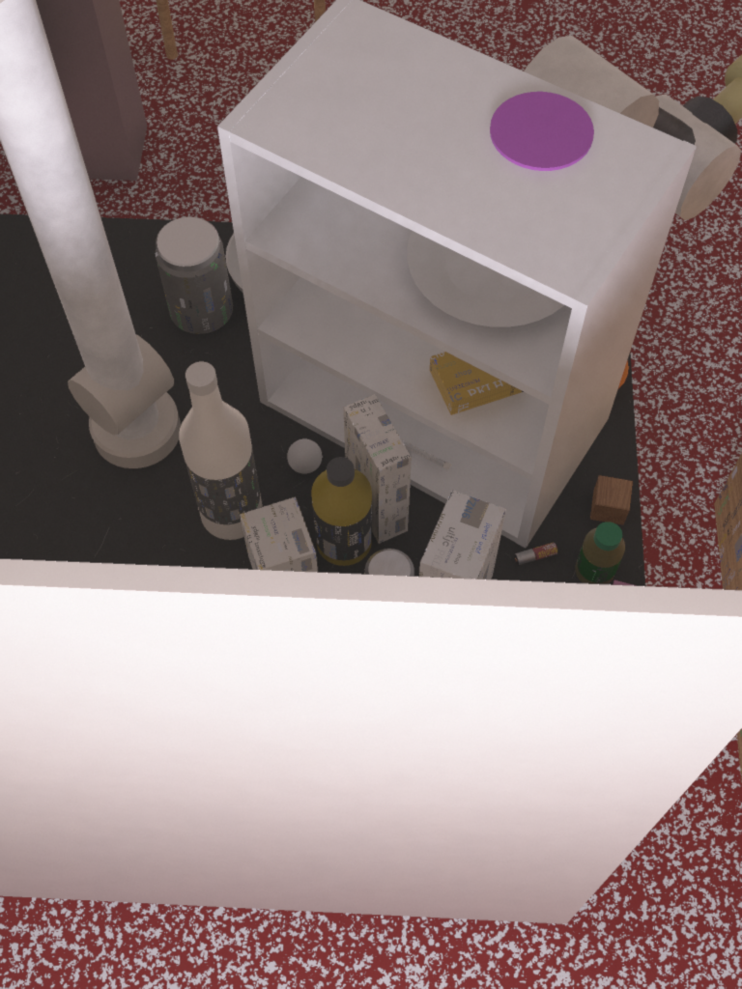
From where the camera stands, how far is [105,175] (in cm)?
276.1

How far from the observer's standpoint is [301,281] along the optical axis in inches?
56.32

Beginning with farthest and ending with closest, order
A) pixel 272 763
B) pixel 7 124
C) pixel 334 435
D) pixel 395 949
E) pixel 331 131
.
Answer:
pixel 395 949, pixel 334 435, pixel 272 763, pixel 331 131, pixel 7 124

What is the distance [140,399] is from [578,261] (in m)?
0.581

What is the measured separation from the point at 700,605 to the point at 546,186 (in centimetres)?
44.3

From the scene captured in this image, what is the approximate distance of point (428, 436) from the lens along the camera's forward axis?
151.0cm

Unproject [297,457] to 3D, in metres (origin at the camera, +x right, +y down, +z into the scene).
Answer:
(-0.090, -0.045, 1.466)

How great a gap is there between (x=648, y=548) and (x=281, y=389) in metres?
1.050

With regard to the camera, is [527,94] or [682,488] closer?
[527,94]

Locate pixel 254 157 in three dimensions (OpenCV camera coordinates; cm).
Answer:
(-11.5, -33.3, 119.2)

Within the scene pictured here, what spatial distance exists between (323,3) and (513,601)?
247.8 cm

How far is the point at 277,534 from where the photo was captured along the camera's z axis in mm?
1332

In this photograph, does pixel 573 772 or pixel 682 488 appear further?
pixel 682 488

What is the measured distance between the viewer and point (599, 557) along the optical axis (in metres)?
1.363

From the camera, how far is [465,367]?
4.386ft

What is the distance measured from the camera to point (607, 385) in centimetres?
137.8

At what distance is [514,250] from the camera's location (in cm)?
105.7
